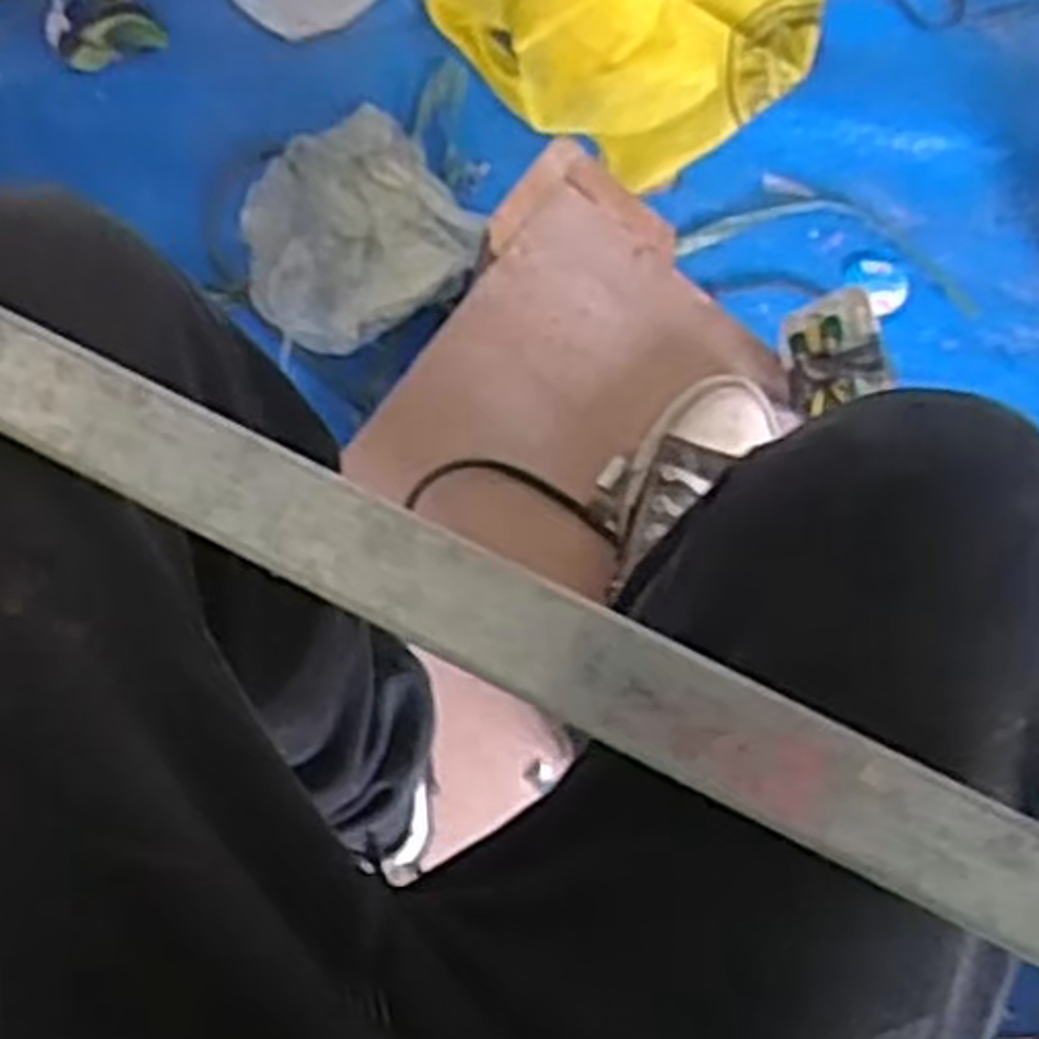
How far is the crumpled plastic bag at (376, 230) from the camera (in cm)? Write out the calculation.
Endpoints: (251, 306), (451, 190)
Actual size: about 25.9 cm
Size in pixels = sqrt((451 - 251)^2 + (306 - 190)^2) = 231 px
Focal length: about 1330 px
Depth = focal length * actual size / size in pixels = 1330 * 25.9 / 231 = 149.1 cm
